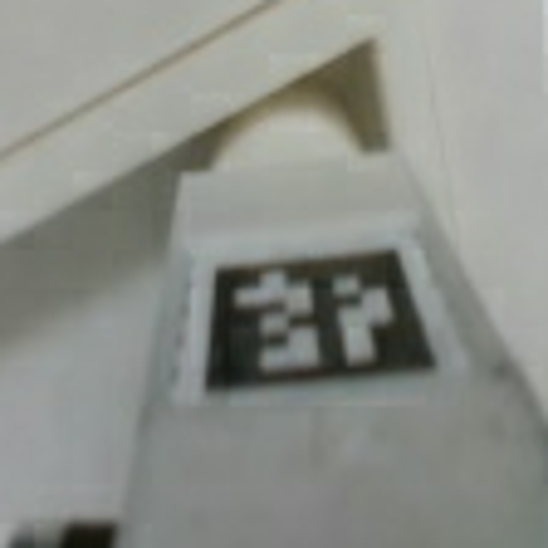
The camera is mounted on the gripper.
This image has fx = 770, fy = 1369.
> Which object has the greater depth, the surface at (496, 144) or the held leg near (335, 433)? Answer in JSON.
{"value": "surface at (496, 144)"}
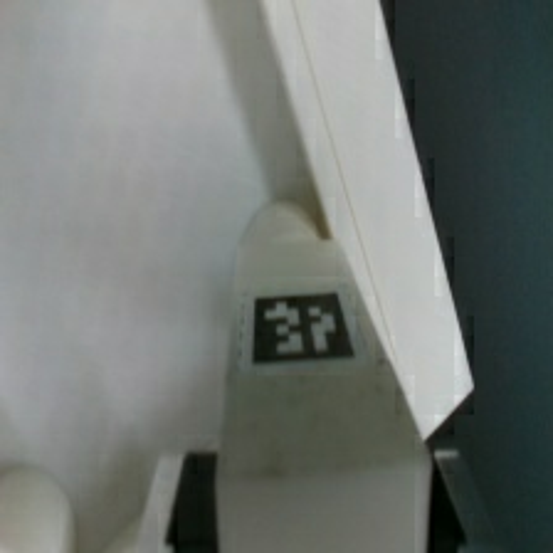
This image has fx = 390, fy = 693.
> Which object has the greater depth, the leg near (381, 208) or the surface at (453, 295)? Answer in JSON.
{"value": "surface at (453, 295)"}
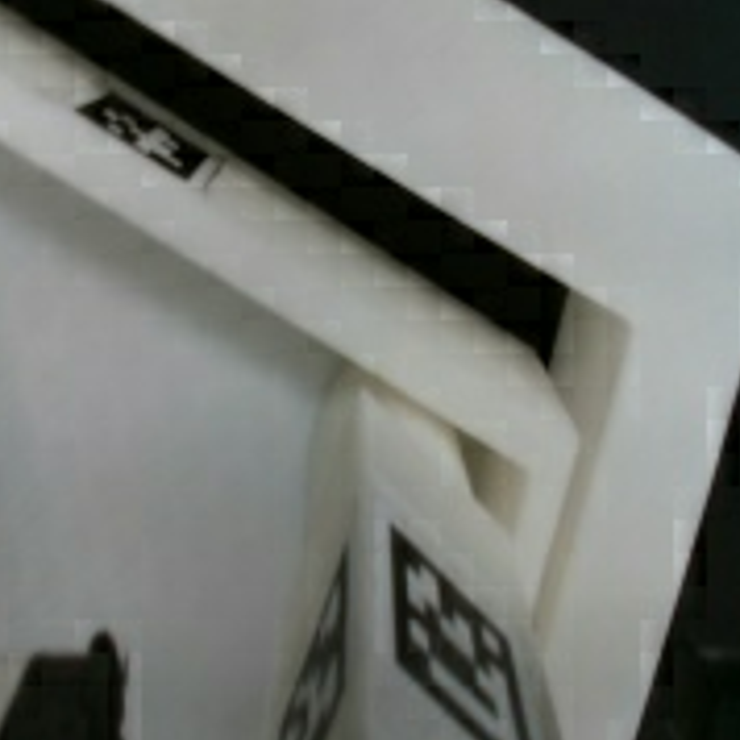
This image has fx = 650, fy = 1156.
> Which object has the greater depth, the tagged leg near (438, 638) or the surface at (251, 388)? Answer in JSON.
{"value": "surface at (251, 388)"}
